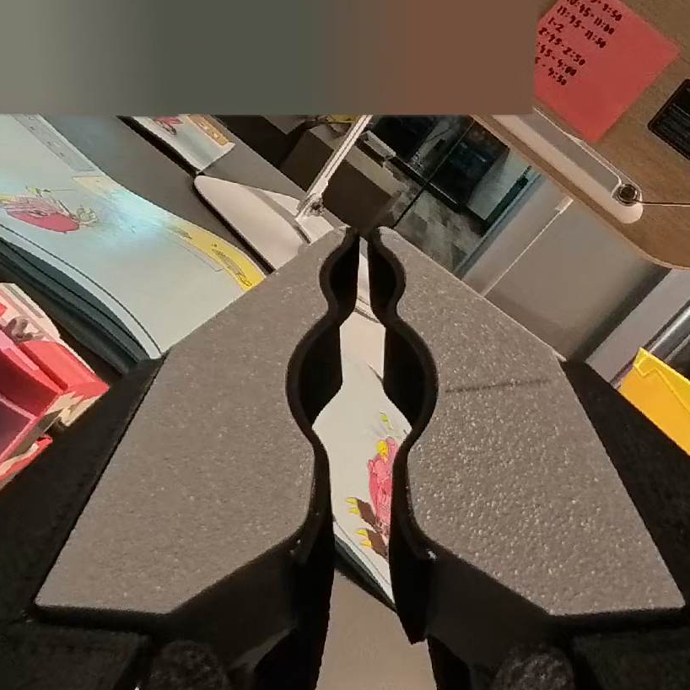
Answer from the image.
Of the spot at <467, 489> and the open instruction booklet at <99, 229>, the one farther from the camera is the open instruction booklet at <99, 229>.
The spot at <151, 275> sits twenty-eight centimetres from the camera.
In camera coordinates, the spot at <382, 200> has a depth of two hundred eighty-eight centimetres.
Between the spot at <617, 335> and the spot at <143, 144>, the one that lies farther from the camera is the spot at <617, 335>.
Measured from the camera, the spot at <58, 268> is twenty-four centimetres away.
